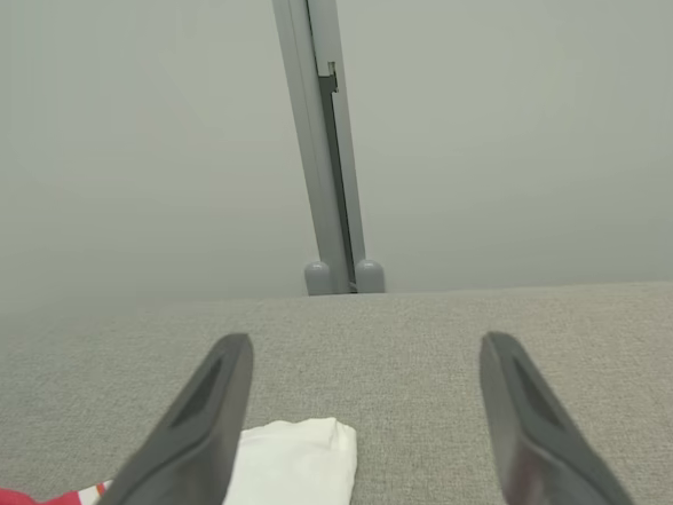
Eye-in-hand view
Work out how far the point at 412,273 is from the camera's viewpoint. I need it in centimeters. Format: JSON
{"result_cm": 79.9}
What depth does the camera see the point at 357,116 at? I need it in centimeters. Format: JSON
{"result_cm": 71.0}
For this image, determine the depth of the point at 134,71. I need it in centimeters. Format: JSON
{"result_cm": 72.6}
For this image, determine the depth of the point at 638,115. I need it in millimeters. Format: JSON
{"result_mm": 655}
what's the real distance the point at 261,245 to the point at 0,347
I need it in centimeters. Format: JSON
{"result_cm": 39.4}
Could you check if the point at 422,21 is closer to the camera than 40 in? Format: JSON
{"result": true}
